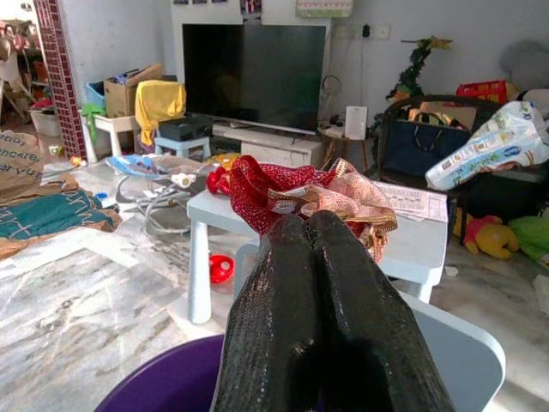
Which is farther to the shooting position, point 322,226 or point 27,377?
point 27,377

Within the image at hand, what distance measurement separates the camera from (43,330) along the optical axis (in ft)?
3.815

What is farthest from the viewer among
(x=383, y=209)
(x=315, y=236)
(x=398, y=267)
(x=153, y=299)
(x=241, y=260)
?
(x=153, y=299)

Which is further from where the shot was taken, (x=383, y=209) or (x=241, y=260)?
(x=241, y=260)

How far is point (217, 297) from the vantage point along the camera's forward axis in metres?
1.333

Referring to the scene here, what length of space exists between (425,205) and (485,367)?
77.4 cm

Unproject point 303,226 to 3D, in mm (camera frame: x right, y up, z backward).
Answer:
(8, -6, -86)

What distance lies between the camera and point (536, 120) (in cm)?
121.2

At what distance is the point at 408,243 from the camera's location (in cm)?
88.8

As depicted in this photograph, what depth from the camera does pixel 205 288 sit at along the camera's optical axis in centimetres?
117.1

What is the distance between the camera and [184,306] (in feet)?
4.225

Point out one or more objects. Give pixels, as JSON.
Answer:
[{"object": "dark television", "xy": [254, 73]}]

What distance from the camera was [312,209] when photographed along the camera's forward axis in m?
0.112

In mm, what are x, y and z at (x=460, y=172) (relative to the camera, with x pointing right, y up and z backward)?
(725, 118, -1334)

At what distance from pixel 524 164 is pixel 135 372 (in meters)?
1.424

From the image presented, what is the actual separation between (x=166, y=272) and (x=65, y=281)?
15.18 inches

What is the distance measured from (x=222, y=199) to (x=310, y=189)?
0.966 meters

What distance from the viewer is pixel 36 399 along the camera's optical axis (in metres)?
0.958
